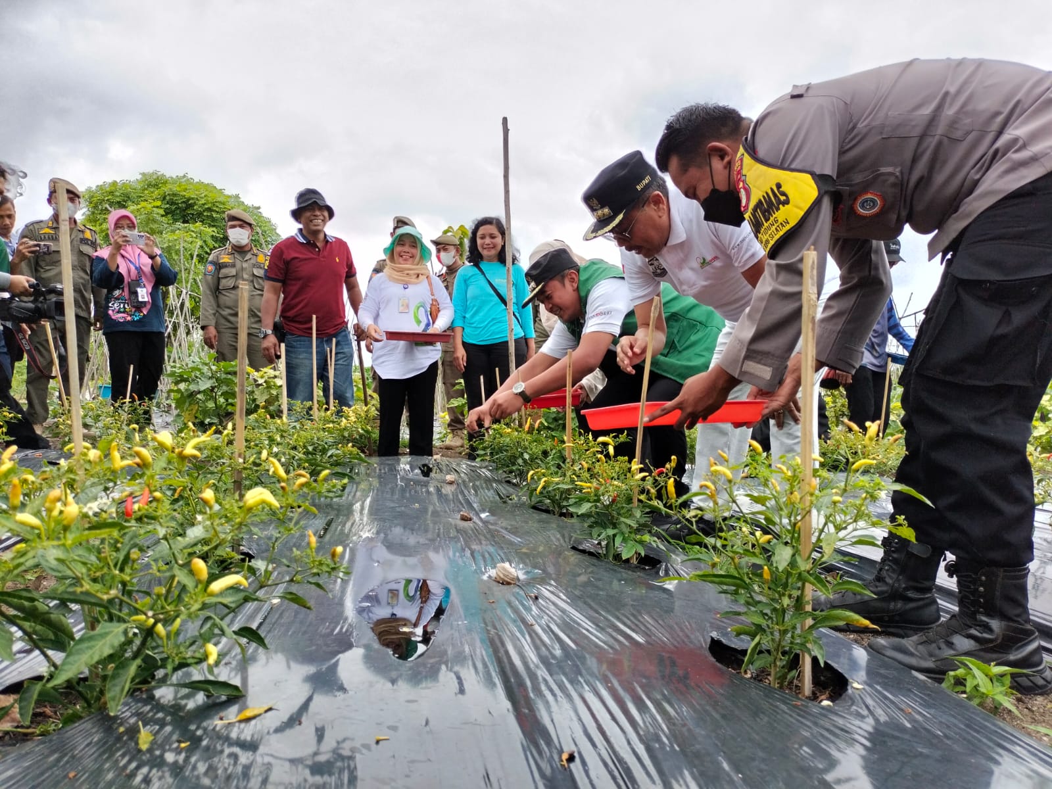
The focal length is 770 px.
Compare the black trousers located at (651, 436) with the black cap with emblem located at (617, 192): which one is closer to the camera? The black cap with emblem, it seems.
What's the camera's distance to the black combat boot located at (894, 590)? Its depth is about 155 centimeters.
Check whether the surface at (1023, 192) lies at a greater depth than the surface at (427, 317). no
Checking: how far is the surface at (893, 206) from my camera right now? Estimated at 145 centimeters.
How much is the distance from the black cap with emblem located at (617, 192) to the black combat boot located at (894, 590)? 117 centimeters or so.
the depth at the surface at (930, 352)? Estimated at 142 centimeters.
